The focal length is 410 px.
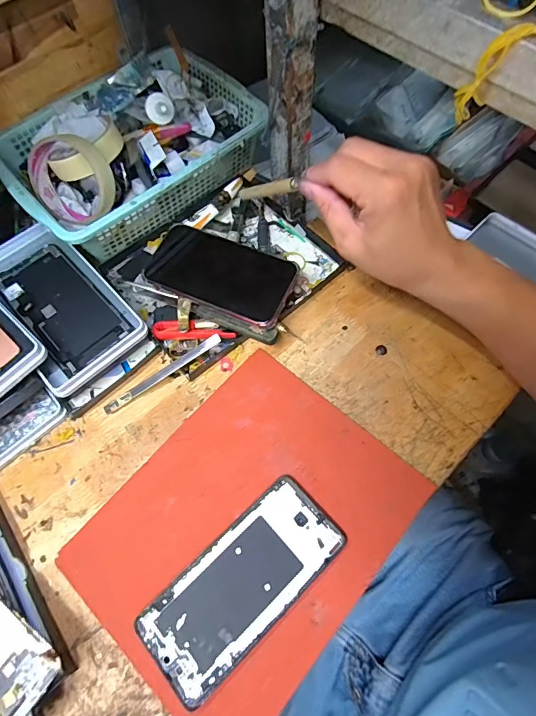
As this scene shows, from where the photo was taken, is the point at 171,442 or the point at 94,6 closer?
the point at 171,442

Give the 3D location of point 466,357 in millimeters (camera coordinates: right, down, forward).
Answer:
(188, 0, 387)

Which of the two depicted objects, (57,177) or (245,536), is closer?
(245,536)

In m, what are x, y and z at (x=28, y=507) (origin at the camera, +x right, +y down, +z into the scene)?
(-0.208, 0.129, 0.353)

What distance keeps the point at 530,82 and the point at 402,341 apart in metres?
0.219

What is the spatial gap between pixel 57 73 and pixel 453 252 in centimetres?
44.8

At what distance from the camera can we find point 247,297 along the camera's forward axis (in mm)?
387

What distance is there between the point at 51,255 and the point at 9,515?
0.249 metres

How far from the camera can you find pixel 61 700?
0.295m

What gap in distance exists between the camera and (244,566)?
314 mm

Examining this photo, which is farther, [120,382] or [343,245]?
[120,382]

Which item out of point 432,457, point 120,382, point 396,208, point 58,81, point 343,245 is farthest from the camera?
point 58,81

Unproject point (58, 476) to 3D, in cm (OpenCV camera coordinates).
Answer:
(-18.7, 10.5, 36.3)

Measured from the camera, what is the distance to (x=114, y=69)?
466 millimetres

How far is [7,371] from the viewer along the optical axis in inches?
13.16

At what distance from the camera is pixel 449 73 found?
26.5 cm

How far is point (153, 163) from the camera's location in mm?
431

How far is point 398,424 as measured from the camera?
0.367m

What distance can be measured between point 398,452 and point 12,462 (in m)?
0.346

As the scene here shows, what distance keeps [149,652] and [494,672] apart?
0.243 meters

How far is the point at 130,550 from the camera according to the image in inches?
12.91

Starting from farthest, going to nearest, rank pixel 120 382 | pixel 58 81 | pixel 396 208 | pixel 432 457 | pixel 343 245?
pixel 58 81
pixel 120 382
pixel 432 457
pixel 343 245
pixel 396 208

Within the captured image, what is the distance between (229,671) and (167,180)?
0.422m
